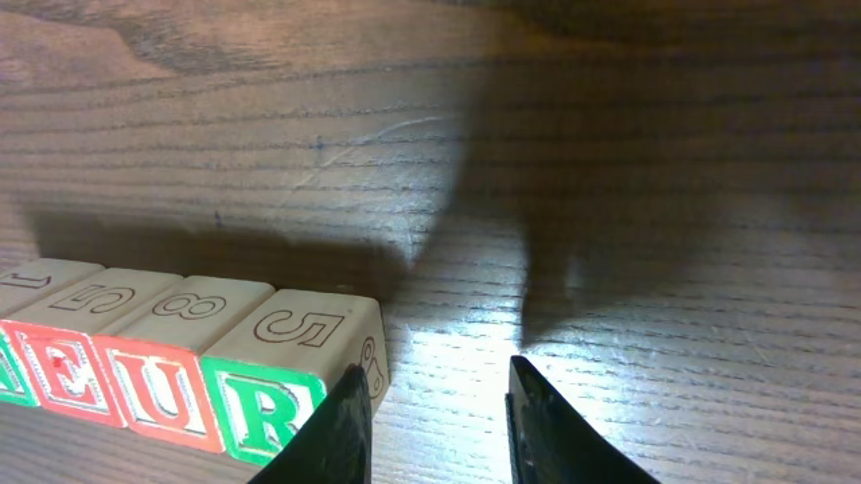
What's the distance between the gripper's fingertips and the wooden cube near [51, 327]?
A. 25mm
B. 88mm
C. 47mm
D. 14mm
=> B
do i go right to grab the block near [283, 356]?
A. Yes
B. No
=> B
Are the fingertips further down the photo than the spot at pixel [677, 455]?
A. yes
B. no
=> B
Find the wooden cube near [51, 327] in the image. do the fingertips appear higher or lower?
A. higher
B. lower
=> B
